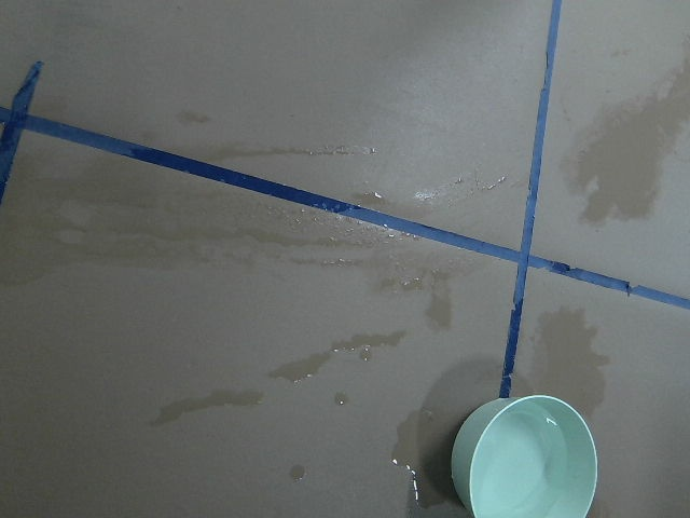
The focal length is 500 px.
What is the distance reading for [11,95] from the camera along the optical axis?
1.037 feet

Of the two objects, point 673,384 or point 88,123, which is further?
point 673,384

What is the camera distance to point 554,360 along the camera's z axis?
17.61 inches

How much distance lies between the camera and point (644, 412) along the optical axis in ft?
1.572

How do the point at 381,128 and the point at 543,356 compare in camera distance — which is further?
the point at 543,356

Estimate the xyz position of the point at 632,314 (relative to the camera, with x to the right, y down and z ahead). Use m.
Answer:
(0.276, 0.051, 0.482)

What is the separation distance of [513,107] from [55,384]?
0.419 metres

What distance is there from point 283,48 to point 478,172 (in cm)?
19.0

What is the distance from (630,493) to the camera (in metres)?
0.467

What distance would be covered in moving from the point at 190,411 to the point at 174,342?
48 millimetres

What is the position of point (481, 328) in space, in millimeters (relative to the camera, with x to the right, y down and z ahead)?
(115, 56, 423)

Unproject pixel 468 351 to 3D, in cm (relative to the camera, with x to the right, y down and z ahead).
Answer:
(10.2, 7.4, 41.8)

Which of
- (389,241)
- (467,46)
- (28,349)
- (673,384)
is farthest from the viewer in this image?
(673,384)

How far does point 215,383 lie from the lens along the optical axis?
0.347m

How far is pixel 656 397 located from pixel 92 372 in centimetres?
49.6

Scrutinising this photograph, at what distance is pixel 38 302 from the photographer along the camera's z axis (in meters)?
0.314

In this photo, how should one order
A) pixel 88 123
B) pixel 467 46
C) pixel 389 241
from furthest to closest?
pixel 467 46, pixel 389 241, pixel 88 123

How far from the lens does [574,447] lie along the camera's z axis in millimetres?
413

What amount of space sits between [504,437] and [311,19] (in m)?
0.369

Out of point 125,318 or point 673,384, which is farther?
point 673,384

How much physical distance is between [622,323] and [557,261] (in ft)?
0.311

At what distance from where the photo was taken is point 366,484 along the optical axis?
38.0 centimetres

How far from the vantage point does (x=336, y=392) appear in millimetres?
377
